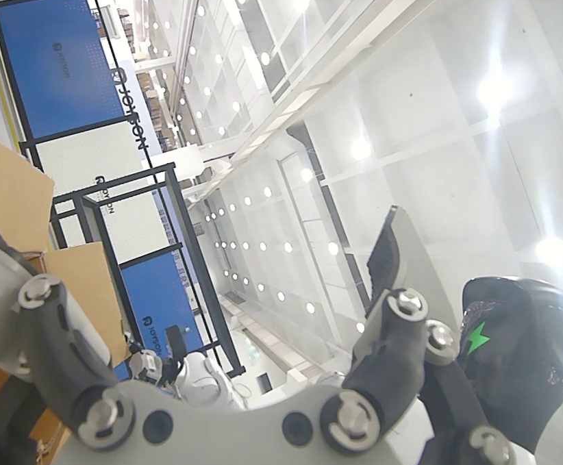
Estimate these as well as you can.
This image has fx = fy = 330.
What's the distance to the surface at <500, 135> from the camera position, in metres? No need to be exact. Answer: roughly 4.5 m
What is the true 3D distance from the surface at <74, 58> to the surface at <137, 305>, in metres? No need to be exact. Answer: roughly 2.5 m
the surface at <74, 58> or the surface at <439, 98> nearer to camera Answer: the surface at <74, 58>
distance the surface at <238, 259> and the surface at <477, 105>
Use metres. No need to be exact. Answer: roughly 5.0 m
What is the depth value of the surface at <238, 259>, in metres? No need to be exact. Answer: roughly 7.2 m
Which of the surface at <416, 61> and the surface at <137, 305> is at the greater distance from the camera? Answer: the surface at <416, 61>
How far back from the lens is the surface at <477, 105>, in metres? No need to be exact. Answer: roughly 4.5 m
